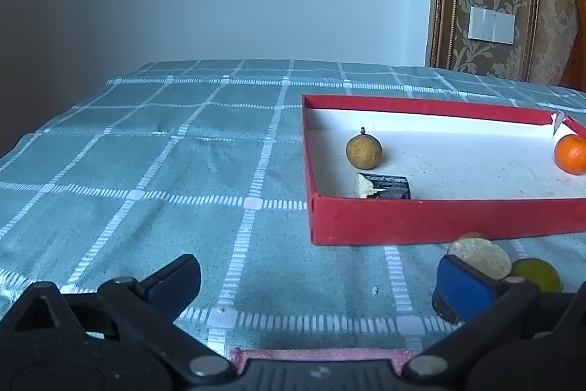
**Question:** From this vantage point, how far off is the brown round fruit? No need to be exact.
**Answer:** 11 in

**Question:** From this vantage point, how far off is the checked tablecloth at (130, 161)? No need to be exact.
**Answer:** 12 in

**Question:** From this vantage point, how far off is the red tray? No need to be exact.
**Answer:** 8 in

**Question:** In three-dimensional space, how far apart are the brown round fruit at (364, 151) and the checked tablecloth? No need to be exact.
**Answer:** 8 in

